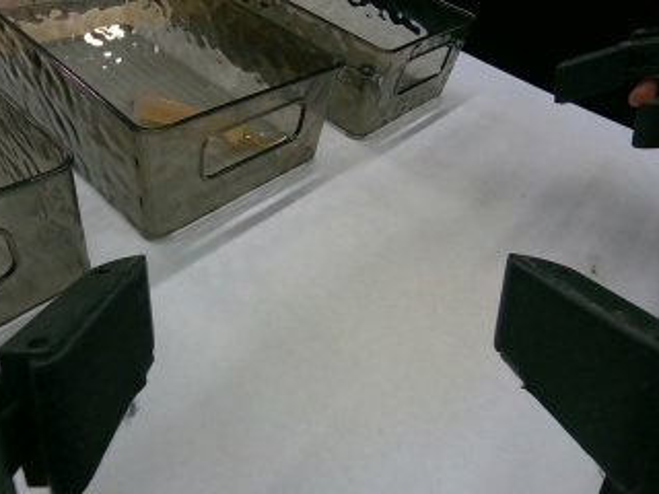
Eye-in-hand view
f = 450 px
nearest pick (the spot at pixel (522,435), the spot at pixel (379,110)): spot at pixel (522,435)
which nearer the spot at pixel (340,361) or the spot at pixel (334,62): spot at pixel (340,361)
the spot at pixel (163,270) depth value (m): 0.242
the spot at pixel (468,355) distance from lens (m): 0.252
